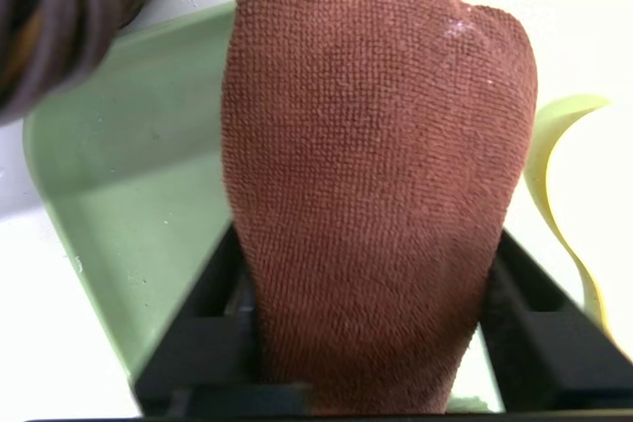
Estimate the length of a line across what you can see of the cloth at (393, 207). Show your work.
Physical size ~ 6.5 cm
Edge pixels: (232, 207), (507, 207)
Size in the image = 507 - 232 = 275 px
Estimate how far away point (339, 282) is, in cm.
8.6
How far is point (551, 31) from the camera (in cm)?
12.5
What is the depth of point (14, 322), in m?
0.152
